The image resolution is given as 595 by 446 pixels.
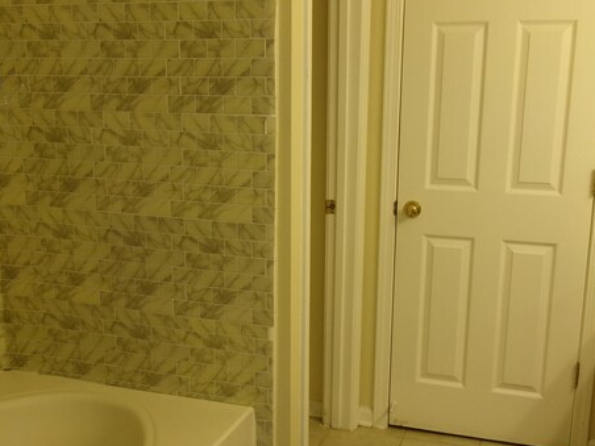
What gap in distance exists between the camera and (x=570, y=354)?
247cm

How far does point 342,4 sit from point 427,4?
306 millimetres

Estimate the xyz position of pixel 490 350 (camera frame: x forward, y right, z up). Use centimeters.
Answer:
(258, 75, -50)

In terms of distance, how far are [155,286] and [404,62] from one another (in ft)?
4.09

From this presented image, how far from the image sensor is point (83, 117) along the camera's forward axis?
196 centimetres

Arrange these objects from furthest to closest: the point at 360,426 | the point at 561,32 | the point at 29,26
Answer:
the point at 360,426 > the point at 561,32 > the point at 29,26

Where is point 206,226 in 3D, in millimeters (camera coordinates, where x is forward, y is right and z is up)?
(1890, -258, -12)

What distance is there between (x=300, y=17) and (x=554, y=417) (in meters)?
1.78

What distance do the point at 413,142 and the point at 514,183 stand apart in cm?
40

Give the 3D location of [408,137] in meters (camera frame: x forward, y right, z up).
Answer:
(2.54, 0.42, 0.32)

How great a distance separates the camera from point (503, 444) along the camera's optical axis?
103 inches

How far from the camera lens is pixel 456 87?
246 centimetres

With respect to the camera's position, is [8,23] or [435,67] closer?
[8,23]

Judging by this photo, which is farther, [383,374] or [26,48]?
[383,374]

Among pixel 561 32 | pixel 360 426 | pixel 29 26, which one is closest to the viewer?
pixel 29 26

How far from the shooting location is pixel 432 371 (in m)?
2.66

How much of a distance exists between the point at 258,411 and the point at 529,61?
1.52 m

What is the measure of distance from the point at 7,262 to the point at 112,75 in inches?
27.5

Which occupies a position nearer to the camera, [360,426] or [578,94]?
[578,94]

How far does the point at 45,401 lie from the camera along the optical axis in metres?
1.91

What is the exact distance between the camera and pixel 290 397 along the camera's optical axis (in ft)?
6.42

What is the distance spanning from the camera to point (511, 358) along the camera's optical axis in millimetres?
2549

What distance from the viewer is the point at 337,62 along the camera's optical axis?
2504mm
